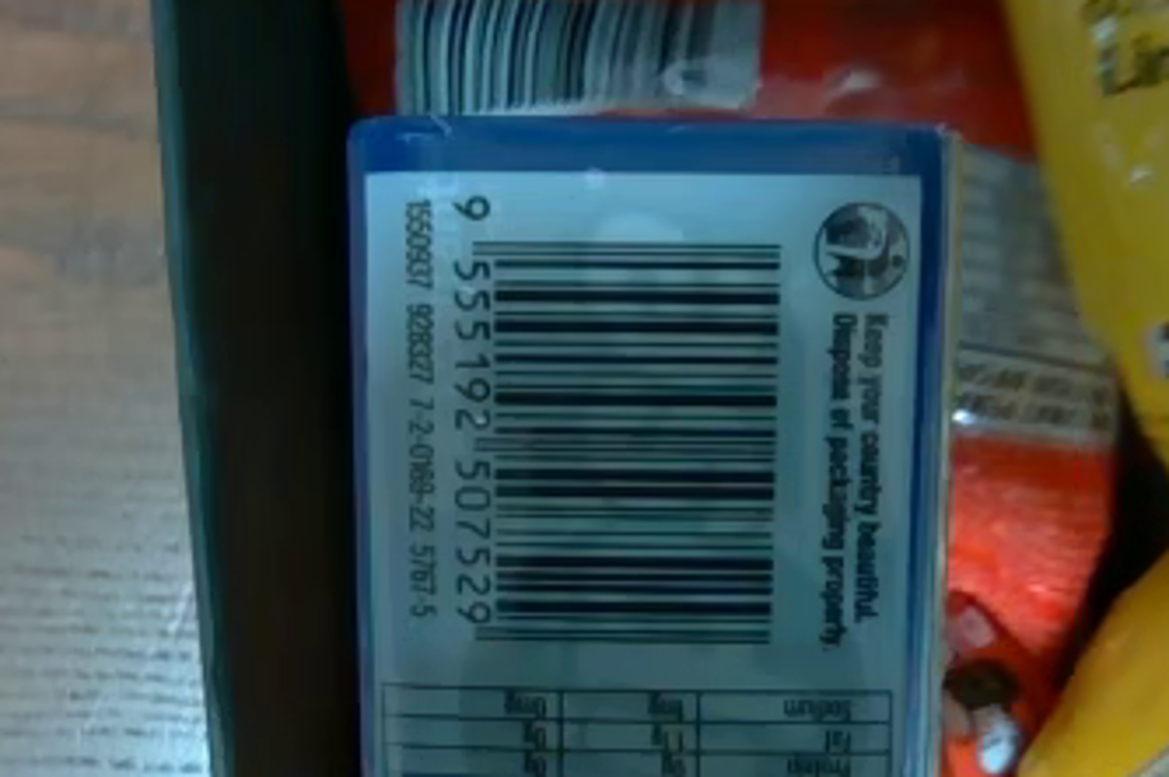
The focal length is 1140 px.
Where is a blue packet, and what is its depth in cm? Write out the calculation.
Pixel: (652, 288)
Opposite edges: (365, 621), (939, 621)
Span in pixels = 939 − 365 = 574 px
Physical span ≈ 3.9 cm
Distance from the camera = focal length × physical span ÷ span in pixels = 1140 × 3.9 ÷ 574 = 7.7 cm
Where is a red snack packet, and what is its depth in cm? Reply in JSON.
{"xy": [498, 22], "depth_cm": 12.8}
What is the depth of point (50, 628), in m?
0.185
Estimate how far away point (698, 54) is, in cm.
12.2
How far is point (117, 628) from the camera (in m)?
0.185
